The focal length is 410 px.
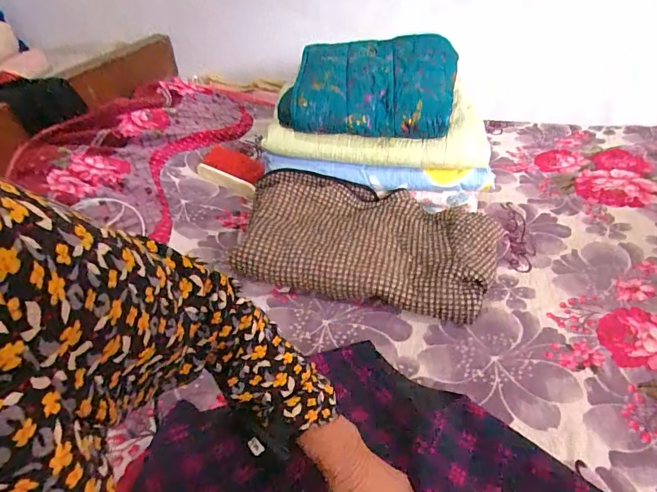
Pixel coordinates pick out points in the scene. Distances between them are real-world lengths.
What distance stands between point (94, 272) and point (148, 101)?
3.517 ft

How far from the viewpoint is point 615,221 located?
0.862m

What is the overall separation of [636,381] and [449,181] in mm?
498

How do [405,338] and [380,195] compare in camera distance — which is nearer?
[405,338]

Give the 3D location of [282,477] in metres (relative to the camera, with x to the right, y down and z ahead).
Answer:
(-0.054, 0.279, 0.507)

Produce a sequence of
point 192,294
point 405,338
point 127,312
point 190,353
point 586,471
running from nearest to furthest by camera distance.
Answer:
point 127,312 → point 192,294 → point 190,353 → point 586,471 → point 405,338

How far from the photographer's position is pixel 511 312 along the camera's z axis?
0.698 m

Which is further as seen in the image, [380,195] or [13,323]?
[380,195]

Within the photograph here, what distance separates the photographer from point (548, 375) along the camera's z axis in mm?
590

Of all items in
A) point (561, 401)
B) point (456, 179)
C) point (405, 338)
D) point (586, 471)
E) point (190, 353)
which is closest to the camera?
point (190, 353)

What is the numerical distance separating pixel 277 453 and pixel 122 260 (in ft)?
1.220

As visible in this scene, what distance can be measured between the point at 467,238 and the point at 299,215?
326 millimetres

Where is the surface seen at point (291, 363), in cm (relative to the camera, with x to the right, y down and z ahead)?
(-3.4, 11.1, 39.8)

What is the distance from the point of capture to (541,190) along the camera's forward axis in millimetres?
973

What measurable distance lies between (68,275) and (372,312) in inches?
21.66

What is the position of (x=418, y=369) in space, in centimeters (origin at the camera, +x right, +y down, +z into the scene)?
(14.0, 19.0, 62.9)

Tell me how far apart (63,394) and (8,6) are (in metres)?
1.605

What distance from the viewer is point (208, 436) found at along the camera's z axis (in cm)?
53.2

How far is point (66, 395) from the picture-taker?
0.215 m

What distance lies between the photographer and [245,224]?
0.915 metres

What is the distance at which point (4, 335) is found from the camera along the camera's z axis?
0.177m

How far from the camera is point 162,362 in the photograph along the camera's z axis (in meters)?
0.297

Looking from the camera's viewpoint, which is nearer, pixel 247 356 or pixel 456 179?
pixel 247 356
